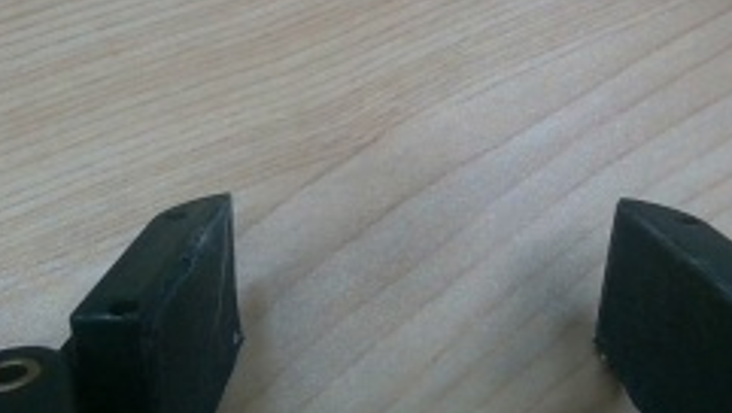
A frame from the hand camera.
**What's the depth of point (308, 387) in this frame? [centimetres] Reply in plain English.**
Point (308, 387) sits about 10.1 cm away.

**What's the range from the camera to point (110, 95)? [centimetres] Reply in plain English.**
Maybe 12.8 cm.

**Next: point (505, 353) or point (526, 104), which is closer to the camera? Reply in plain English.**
Point (505, 353) is closer.

